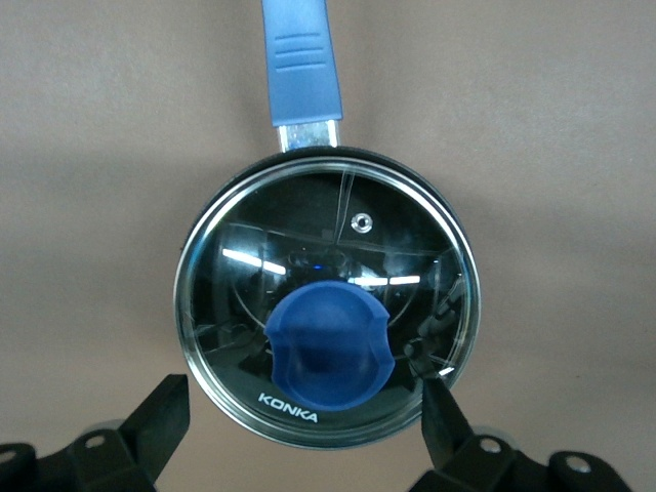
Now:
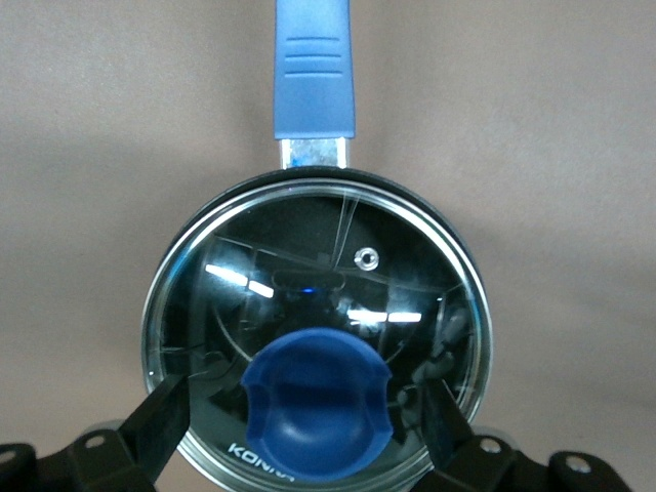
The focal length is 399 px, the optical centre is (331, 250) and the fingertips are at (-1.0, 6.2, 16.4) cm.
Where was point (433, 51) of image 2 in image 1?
[408, 33]
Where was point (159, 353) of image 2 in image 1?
[192, 330]
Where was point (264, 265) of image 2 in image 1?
[275, 245]
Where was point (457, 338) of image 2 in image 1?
[455, 297]
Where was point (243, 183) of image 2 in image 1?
[249, 168]
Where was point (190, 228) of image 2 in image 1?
[205, 212]
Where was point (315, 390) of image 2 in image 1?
[326, 336]
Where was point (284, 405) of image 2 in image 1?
[301, 350]
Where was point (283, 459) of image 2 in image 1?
[306, 395]
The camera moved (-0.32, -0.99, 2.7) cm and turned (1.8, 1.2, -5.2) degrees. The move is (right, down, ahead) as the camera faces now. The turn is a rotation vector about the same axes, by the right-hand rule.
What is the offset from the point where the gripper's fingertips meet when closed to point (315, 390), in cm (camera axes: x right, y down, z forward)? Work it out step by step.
Same point in image 1: (326, 336)
Lens distortion: small
Without the rotation = (326, 336) rotated by (-1.8, -1.2, 5.2) degrees = (309, 348)
Disparity in y = 348 - 390 = -42 px
Pixels from centre = 348 - 250 = 98 px
Depth = (focal length * move down - pixels from centre * move ahead) / disparity = (399 * (-0.99) - 98 * 2.7) / (-42) = (-395.01 - 264.6) / (-42) = -659.61 / (-42) = 15.7 cm
Right of the camera = (x - centre x) * depth / focal length = (315 - 331) * 15.7 / 399 = -0.6 cm
Down from the camera = (y - centre y) * depth / focal length = (390 - 250) * 15.7 / 399 = 5.5 cm
Offset = (right, down, depth) - fingertips = (-0.6, 5.5, 15.7) - (-1.0, 6.2, 16.4) = (0.4, -0.7, -0.7) cm
Between the fingers? yes
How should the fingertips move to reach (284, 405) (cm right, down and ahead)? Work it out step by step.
Same point in image 1: (301, 350)
Lens distortion: small
Without the rotation = (301, 350) rotated by (-1.8, -1.2, 5.2) degrees = (283, 360)
Disparity in y = 360 - 405 = -45 px
Pixels from centre = 360 - 250 = 110 px
Depth = (focal length * move down - pixels from centre * move ahead) / disparity = (399 * (-0.99) - 110 * 2.7) / (-45) = (-395.01 - 297) / (-45) = -692.01 / (-45) = 15.4 cm
Right of the camera = (x - centre x) * depth / focal length = (284 - 331) * 15.4 / 399 = -1.8 cm
Down from the camera = (y - centre y) * depth / focal length = (405 - 250) * 15.4 / 399 = 6.0 cm
Offset = (right, down, depth) - fingertips = (-1.8, 6.0, 15.4) - (-1.0, 6.2, 16.4) = (-0.8, -0.2, -1.0) cm
Between the fingers? yes
